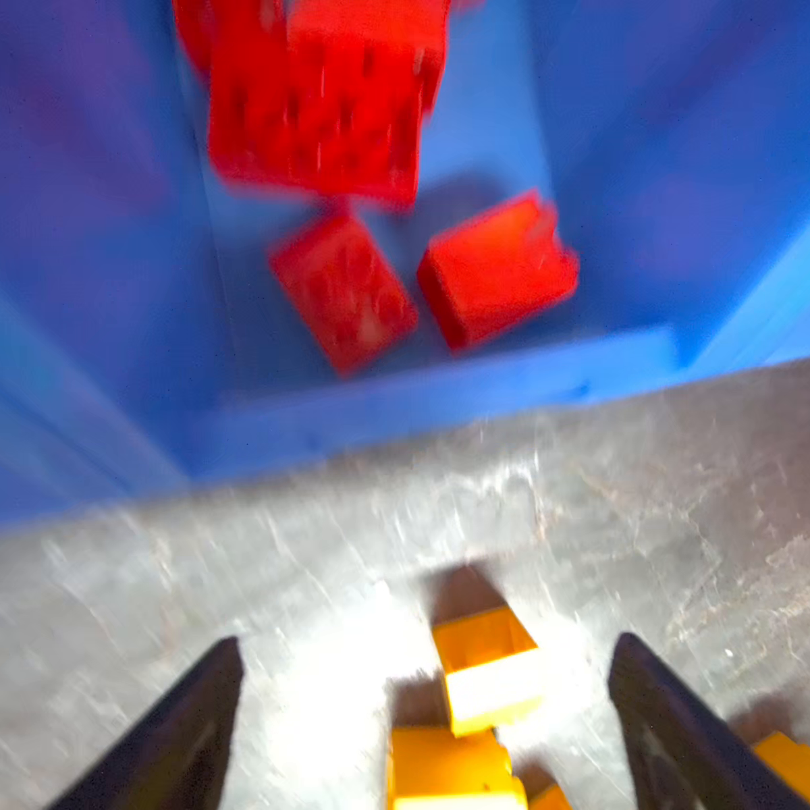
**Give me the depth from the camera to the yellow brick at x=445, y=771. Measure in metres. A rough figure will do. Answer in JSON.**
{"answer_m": 0.15}

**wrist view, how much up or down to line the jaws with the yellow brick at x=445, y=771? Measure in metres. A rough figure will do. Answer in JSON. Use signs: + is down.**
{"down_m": 0.08}

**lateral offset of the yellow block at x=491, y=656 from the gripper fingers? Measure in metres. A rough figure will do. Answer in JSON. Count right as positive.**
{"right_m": 0.02}

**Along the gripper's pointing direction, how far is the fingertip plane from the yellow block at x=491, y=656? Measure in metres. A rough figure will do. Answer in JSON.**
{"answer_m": 0.04}

